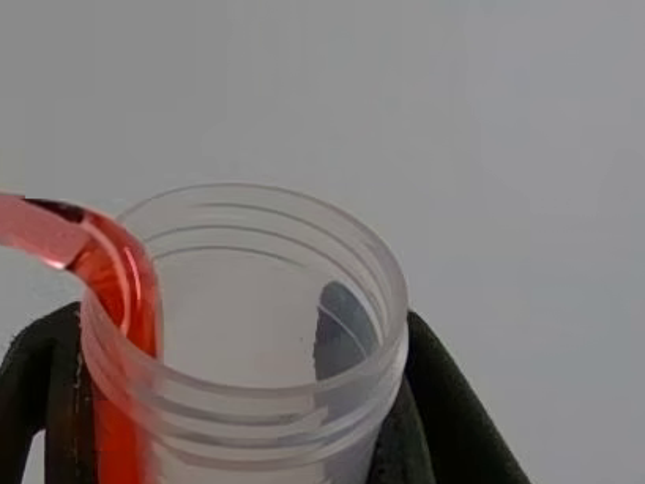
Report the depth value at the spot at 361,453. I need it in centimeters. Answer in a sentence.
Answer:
The z-distance from the camera to the spot at 361,453 is 13.9 cm.
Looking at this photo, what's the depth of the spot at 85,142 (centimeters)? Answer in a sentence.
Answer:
The estimated depth of the spot at 85,142 from the camera is 36.7 cm.
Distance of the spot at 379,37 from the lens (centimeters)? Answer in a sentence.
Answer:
The spot at 379,37 sits 39.2 cm from the camera.
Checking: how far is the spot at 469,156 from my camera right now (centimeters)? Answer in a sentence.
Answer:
The spot at 469,156 has a depth from the camera of 38.8 cm.
